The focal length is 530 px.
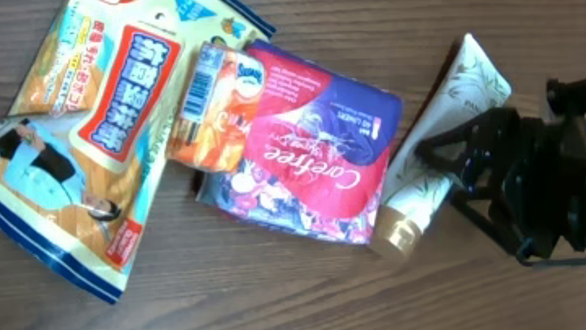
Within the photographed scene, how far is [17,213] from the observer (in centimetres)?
30.7

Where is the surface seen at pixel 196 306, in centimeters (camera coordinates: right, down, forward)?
(-7.4, 10.8, 40.0)

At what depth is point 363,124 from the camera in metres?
0.392

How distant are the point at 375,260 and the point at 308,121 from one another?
160 millimetres

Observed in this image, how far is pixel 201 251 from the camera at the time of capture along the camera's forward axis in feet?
1.315

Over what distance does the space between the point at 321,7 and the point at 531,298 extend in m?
0.363

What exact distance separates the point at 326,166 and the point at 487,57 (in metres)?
0.218

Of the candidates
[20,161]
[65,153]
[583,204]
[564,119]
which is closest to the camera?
[20,161]

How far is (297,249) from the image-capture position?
17.08 inches

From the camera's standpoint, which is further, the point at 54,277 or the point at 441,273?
the point at 441,273

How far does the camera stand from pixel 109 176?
13.08 inches

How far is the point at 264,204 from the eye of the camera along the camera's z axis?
0.363m

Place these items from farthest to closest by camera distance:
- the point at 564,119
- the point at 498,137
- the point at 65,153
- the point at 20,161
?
1. the point at 564,119
2. the point at 498,137
3. the point at 65,153
4. the point at 20,161

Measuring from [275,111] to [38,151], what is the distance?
15.2 cm

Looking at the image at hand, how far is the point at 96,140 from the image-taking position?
0.341 meters

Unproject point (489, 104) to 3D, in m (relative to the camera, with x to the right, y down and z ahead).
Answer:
(0.179, -0.055, 0.485)

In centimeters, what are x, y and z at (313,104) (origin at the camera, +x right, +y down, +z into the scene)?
(1.4, -4.2, 37.5)

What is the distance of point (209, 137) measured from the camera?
12.48 inches

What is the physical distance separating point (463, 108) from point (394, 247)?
14.4 cm

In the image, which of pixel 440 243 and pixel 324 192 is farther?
pixel 440 243

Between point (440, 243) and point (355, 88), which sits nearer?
point (355, 88)

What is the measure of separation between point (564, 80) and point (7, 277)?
1.782 ft

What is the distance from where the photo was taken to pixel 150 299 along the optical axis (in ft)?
1.266
